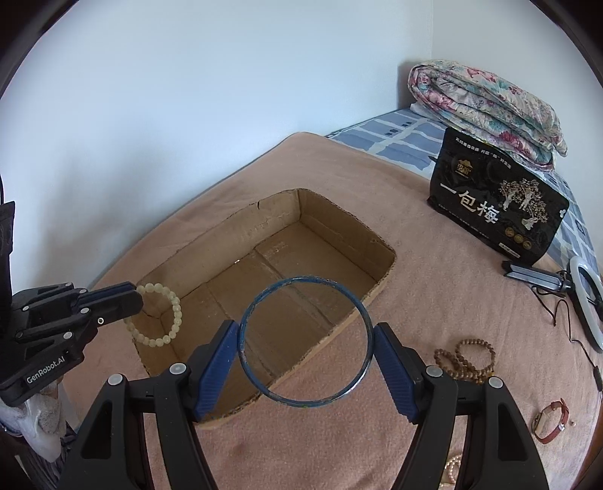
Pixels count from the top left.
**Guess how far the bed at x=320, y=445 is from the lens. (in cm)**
16.7 cm

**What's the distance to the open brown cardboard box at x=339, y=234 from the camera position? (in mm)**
284 mm

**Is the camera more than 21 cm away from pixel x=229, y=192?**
yes

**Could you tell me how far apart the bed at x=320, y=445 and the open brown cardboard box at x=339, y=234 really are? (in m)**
0.238 m

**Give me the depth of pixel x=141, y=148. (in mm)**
278 mm

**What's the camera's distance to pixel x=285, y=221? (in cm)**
32.0 cm

